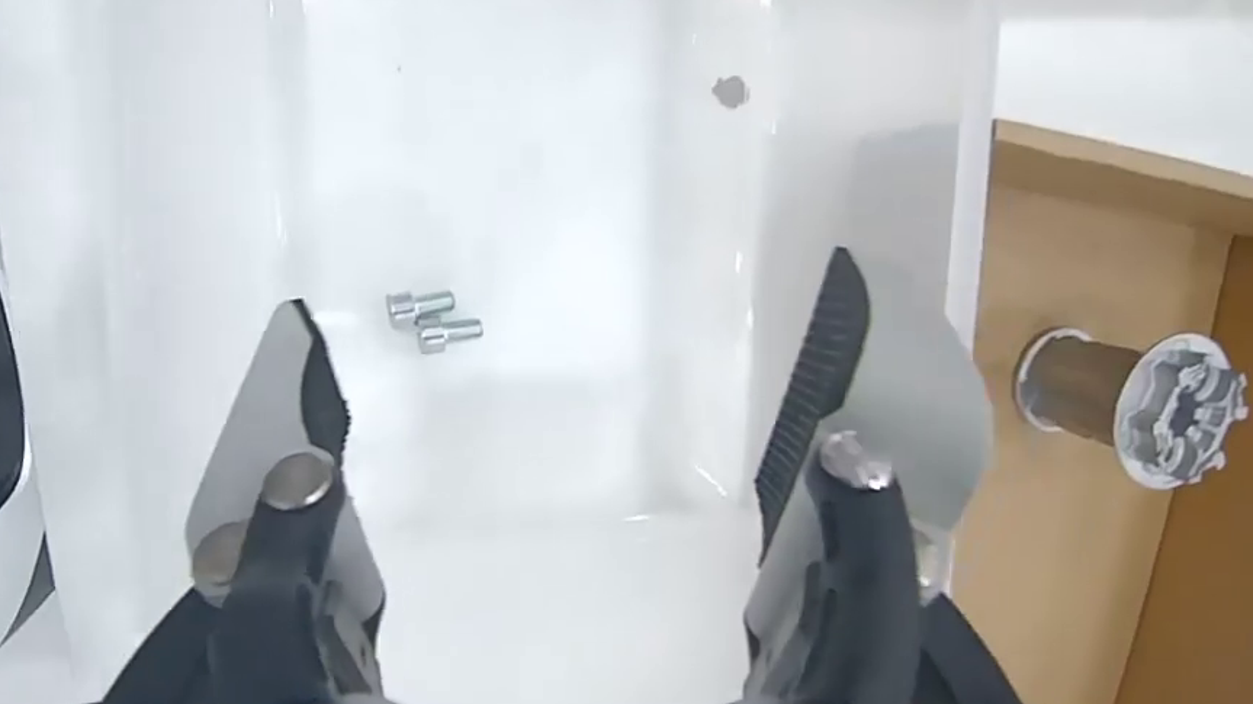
1. 0.02 m of clearance, enough for the splined metal cylinder? (Y/N)
N.
2. The splined metal cylinder is how far from the camera?
0.247 m.
